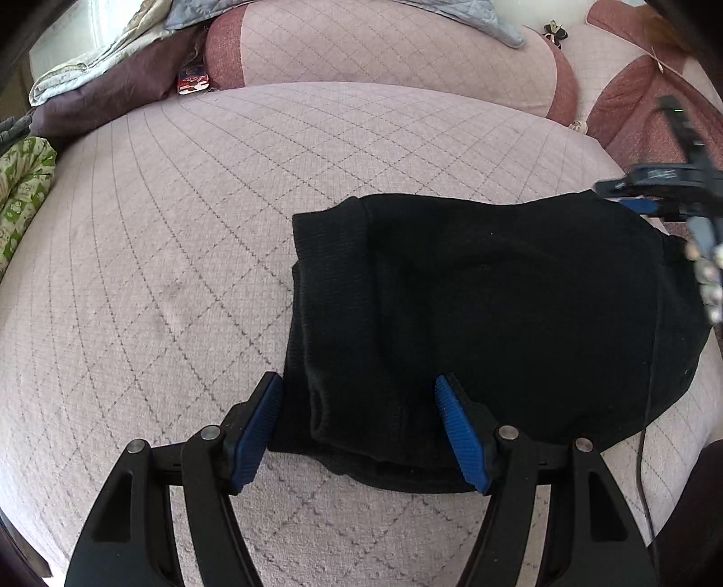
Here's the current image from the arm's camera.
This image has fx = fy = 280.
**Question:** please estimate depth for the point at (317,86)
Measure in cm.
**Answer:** I'd say 33.0cm.

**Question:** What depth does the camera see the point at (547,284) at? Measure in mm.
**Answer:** Looks like 146mm.

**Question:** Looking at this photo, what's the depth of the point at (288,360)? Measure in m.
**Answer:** 0.120m, roughly.

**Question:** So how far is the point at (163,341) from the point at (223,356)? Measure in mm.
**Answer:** Best guess: 42mm.

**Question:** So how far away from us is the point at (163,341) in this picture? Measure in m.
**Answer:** 0.129m from the camera.

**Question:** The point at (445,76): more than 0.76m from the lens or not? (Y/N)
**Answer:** N

